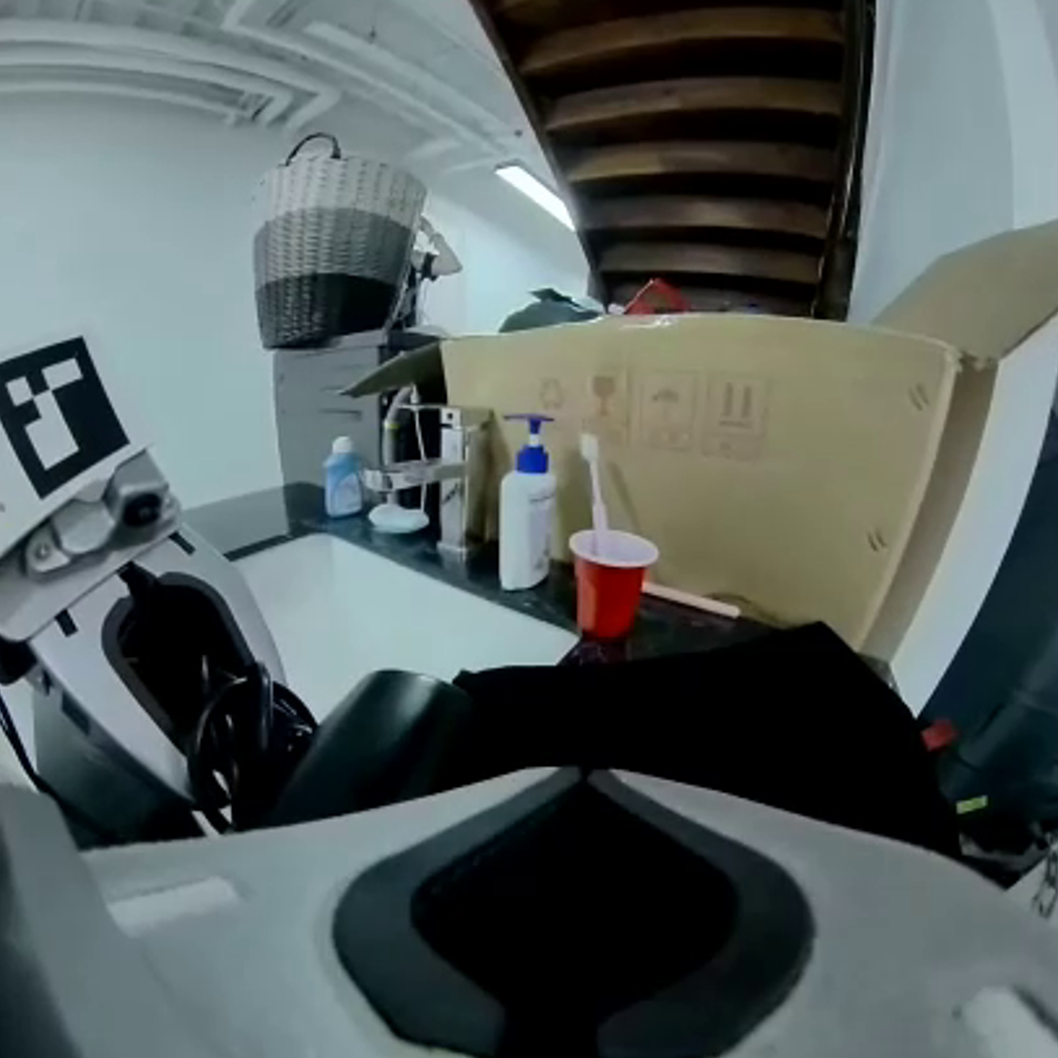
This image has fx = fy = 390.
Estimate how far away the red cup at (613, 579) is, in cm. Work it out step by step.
Physical size ~ 9.4 cm
Endpoints: (613, 531), (613, 638)
Apparent size = 638 - 531 = 107 px
Depth = focal length * physical size / apparent size = 390 * 9.4 / 107 = 34.3 cm
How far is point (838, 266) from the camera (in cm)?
136.6
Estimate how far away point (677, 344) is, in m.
0.294
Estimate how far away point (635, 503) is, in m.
0.388
